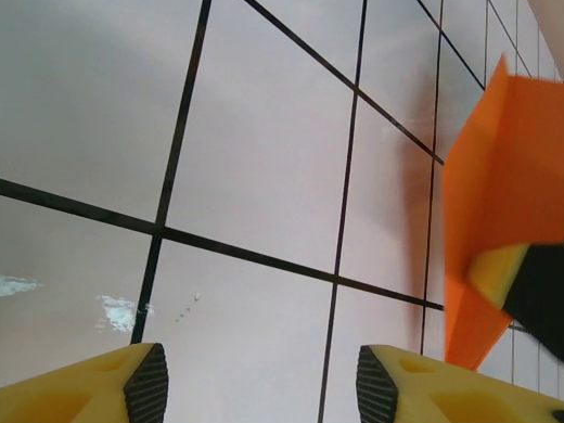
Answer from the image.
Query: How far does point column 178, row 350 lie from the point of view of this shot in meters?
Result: Depth: 0.138 meters.
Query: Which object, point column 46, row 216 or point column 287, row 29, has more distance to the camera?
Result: Farther: point column 287, row 29
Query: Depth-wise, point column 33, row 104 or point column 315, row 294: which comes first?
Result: Point column 33, row 104 is nearer.
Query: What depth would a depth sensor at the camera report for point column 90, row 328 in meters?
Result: The depth is 0.117 meters.
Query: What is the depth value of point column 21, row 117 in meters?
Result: Around 0.106 meters.
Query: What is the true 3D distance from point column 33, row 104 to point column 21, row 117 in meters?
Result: About 0.005 meters apart.
